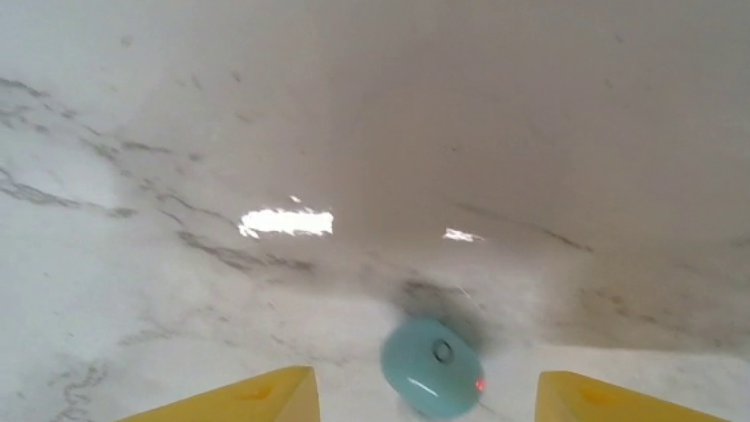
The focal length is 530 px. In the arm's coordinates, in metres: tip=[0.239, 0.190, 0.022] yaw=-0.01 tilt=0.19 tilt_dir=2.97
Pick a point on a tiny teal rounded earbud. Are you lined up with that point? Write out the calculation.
Tiny teal rounded earbud: at (429, 364)
Going straight down, the gripper lands at: (432, 371)
Error right in the picture ~ -0.001 m
Error up in the picture ~ 0.000 m
Picture right, in the arm's axes = (cos(yaw), sin(yaw)) = (cos(-0.01), sin(-0.01)) = (1.000, -0.010)
Picture up, in the arm's axes = (-sin(yaw), cos(yaw)) = (0.010, 1.000)
Move = error right * picture right + error up * picture up = -0.001 * (1.000, -0.010) + 0.000 * (0.010, 1.000) = (-0.001, 0.000) m
Goal = tip + move = (0.239, 0.190) + (-0.001, 0.000) = (0.238, 0.190) m
Length of the move = sqrt((-0.001)**2 + 0.000**2) = 0.001 m
Lined up (within 0.02 m)? 0.001 < 0.02, so yes
